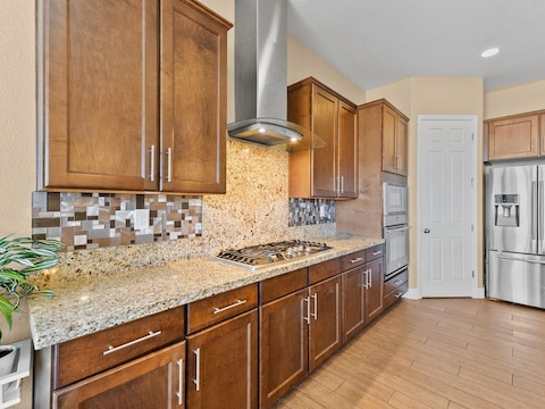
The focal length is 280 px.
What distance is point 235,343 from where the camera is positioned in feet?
4.67

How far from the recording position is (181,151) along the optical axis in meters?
1.50

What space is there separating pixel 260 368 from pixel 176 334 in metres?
0.60

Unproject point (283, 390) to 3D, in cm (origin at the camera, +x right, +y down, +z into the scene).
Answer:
(7, 114, 170)

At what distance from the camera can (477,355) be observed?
2.20 m

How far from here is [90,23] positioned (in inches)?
47.9

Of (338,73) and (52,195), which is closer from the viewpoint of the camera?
(52,195)

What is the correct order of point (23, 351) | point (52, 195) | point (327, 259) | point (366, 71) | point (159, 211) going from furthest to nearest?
1. point (366, 71)
2. point (327, 259)
3. point (159, 211)
4. point (52, 195)
5. point (23, 351)

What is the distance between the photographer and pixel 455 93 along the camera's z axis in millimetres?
3538

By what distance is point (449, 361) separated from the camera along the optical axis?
6.98ft

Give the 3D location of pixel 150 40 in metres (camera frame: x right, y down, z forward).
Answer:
(-0.58, -0.79, 1.38)

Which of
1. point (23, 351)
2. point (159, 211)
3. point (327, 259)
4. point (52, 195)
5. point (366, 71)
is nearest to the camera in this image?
point (23, 351)

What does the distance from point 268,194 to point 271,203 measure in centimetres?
10

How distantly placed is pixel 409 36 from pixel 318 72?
38.0 inches

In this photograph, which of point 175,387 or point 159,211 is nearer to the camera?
point 175,387

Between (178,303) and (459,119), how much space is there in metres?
3.98

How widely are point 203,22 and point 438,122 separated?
3.23 m

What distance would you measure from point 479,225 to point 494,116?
5.50 feet

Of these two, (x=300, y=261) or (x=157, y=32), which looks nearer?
(x=157, y=32)

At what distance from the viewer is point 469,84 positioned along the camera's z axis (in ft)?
11.5

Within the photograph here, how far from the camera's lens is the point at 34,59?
4.38 ft

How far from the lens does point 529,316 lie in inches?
115

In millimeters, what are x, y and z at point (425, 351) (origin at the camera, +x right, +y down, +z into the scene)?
(1310, 1258, 2286)
